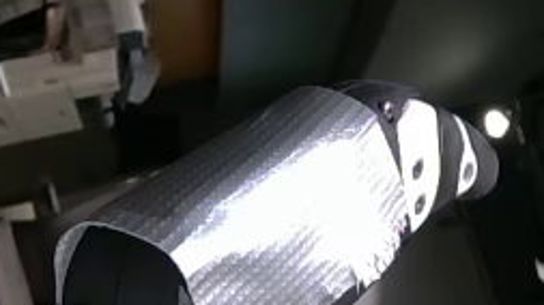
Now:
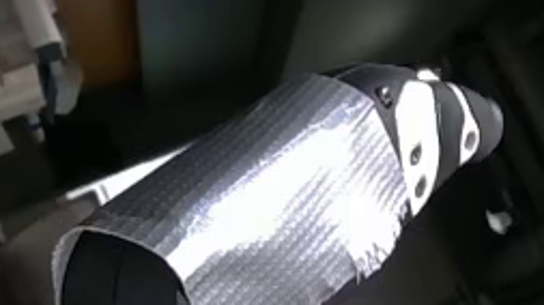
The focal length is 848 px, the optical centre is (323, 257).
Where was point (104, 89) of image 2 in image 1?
[179, 84]
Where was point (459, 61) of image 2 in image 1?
[531, 107]
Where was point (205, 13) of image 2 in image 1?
[287, 25]
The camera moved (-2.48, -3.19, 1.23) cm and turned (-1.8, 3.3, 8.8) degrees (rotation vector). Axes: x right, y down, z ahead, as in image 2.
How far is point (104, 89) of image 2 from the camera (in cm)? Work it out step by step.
In image 1: (179, 84)
Lens distortion: small
Corrected for the turn = (179, 84) rotated by (1.8, -3.3, -8.8) degrees = (100, 82)
Disparity in y = 82 − 89 = -7 px, too small to triangulate
Estimated depth ≈ 451.4 cm
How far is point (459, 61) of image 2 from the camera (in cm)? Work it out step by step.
In image 1: (531, 107)
Lens distortion: small
Corrected for the turn = (531, 107) rotated by (1.8, -3.3, -8.8) degrees = (454, 55)
Disparity in y = 55 − 61 = -6 px, too small to triangulate
Estimated depth ≈ 473.8 cm
